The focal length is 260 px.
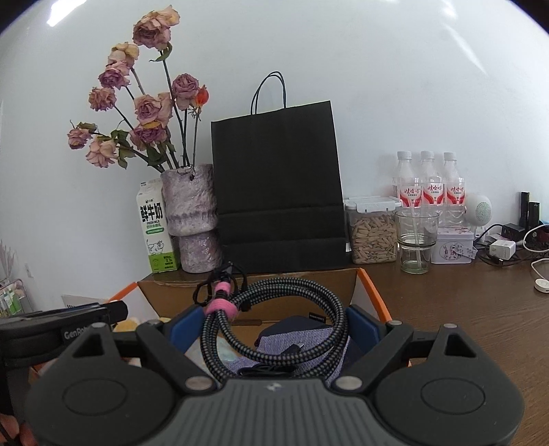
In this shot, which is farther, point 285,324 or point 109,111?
point 109,111

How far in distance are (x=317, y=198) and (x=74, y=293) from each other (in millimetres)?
1093

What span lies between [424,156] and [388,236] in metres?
0.215

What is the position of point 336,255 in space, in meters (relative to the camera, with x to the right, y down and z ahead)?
(0.121, 0.016, 0.492)

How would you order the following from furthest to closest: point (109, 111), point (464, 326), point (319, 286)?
1. point (109, 111)
2. point (464, 326)
3. point (319, 286)

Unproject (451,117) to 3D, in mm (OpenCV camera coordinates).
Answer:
(432, -321, 454)

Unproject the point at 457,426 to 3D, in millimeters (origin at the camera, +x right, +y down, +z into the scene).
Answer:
(38, 37, 33)

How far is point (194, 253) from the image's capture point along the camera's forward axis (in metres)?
0.560

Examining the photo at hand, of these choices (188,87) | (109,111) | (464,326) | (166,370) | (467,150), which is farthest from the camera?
(109,111)

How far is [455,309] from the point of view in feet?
0.943

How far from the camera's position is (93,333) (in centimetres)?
7.1

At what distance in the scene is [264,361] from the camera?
0.113m

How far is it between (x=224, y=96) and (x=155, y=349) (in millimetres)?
627

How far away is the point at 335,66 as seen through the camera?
1.563 feet

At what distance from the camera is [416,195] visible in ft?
1.572

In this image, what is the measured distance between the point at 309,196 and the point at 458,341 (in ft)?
1.384

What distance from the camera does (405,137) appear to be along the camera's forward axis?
0.498 metres

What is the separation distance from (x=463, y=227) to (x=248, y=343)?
491mm

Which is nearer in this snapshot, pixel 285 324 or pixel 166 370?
pixel 166 370

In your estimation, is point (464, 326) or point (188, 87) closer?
point (464, 326)

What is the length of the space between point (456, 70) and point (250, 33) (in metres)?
0.540

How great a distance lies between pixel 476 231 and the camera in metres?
0.474

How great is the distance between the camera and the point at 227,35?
485 millimetres
